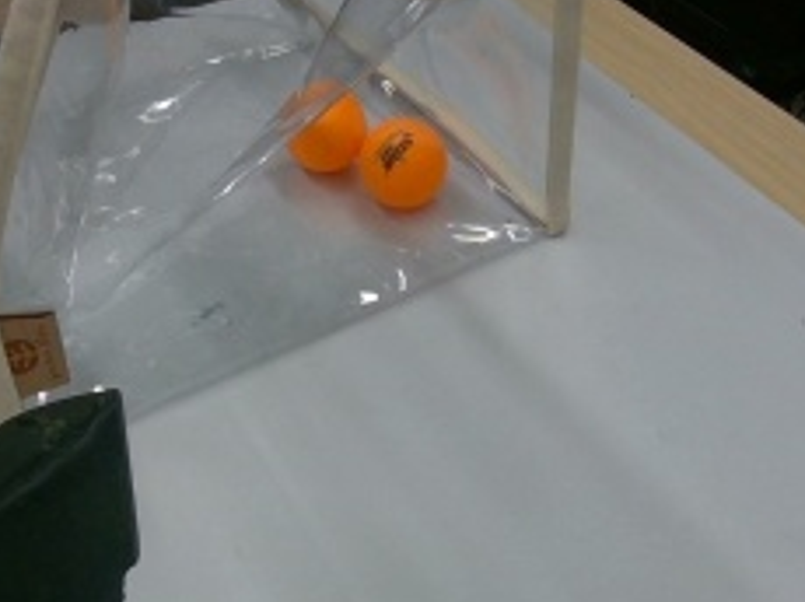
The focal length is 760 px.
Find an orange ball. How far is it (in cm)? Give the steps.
Position in the image: (404, 155)
Opposite edges: (358, 164), (446, 164)
Size in pixels = 446 - 358 = 88 px
Physical size ≈ 3.9 cm
Distance = focal length · physical size / size in pixels = 760 · 3.9 / 88 = 33.7 cm
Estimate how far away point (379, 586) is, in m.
0.248
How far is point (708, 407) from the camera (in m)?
0.296
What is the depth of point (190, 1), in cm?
43.6
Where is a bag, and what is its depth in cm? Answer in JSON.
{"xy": [92, 89], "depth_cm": 39.0}
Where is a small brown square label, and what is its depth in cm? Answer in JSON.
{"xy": [29, 327], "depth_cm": 24.7}
